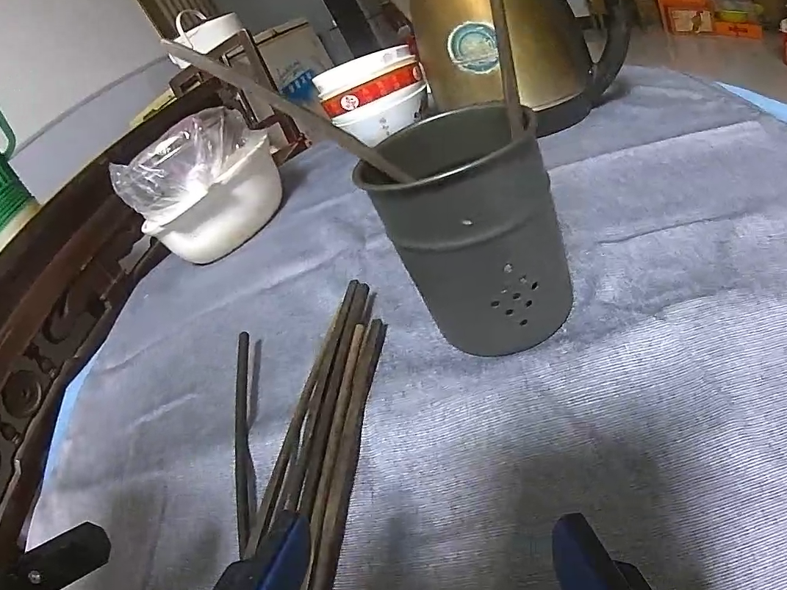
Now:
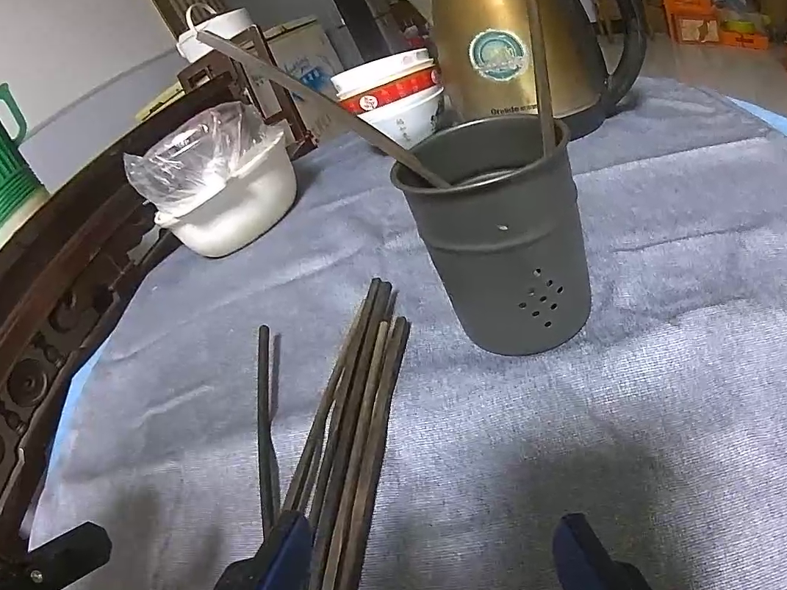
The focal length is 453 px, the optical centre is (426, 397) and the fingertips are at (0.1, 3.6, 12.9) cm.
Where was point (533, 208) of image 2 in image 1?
[498, 201]
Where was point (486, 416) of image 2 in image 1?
[460, 422]
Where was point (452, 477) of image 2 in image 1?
[426, 485]
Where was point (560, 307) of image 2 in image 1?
[535, 304]
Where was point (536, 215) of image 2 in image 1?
[501, 208]
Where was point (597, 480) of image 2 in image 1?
[580, 485]
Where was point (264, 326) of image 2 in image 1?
[244, 333]
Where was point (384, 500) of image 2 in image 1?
[357, 510]
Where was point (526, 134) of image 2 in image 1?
[493, 124]
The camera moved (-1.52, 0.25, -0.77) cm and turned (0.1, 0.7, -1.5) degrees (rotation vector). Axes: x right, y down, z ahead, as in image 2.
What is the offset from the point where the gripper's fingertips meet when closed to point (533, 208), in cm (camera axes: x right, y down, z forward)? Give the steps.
Match in image 1: (498, 201)
Lens distortion: too large to triangulate
Depth by eye ~ 16.4 cm
Right of the camera ~ 4.2 cm
Down from the camera ~ -7.5 cm
From the fingertips = (right, down, depth) - fingertips = (4.2, -7.5, 16.4) - (0.1, 3.6, 12.9) = (4.1, -11.1, 3.5) cm
If I closed now, would that point be between the fingertips? no
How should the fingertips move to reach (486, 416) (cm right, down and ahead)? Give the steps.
Match in image 1: (460, 422)
Lens distortion: small
Without the rotation = (460, 422) rotated by (-0.1, -0.7, 1.5) degrees = (454, 424)
Disparity in x = 454 - 486 = -32 px
Pixels from centre = 454 - 426 = 28 px
Depth = (focal length * move right - pixels from centre * move ahead) / disparity = (453 * (-1.52) - 28 * (-0.77)) / (-32) = (-688.56 - (-21.56)) / (-32) = -667 / (-32) = 20.8 cm
Right of the camera = (x - centre x) * depth / focal length = (486 - 426) * 20.8 / 453 = 2.8 cm
Down from the camera = (y - centre y) * depth / focal length = (416 - 397) * 20.8 / 453 = 0.9 cm
From the fingertips = (right, down, depth) - fingertips = (2.8, 0.9, 20.8) - (0.1, 3.6, 12.9) = (2.7, -2.7, 7.9) cm
If I closed now, would that point be between the fingertips? no
